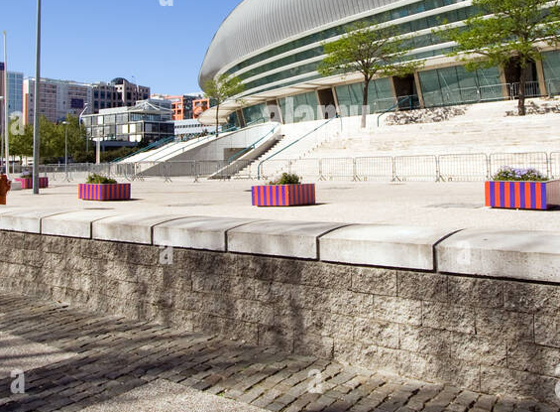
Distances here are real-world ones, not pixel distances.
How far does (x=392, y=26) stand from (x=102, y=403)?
56.5 metres

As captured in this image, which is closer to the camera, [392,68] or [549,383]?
[549,383]

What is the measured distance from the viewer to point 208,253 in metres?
5.83

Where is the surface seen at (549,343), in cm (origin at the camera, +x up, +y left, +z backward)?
(-90, -180, -381)

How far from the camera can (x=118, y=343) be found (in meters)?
5.85

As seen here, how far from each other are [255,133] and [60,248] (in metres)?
51.6

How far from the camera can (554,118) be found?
31.3 metres

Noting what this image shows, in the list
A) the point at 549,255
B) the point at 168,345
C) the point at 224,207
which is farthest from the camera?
the point at 224,207

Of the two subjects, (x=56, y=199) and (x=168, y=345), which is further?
(x=56, y=199)

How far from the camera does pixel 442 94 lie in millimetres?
55060

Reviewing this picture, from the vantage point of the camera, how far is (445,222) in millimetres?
8735

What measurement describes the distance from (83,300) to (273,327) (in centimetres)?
300

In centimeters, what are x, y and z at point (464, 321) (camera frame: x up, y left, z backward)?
(-82, -135, -417)

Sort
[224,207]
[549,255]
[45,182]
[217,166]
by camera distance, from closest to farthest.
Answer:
[549,255], [224,207], [45,182], [217,166]

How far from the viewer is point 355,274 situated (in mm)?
4727

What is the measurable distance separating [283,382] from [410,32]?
5900cm

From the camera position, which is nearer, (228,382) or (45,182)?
(228,382)

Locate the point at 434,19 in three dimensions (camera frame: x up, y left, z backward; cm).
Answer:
(1875, -1566, -5628)

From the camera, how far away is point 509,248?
153 inches

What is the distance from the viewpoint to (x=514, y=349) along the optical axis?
13.0 feet

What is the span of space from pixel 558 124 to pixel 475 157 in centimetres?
681

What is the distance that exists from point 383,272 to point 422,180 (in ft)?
76.9

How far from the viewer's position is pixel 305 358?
201 inches
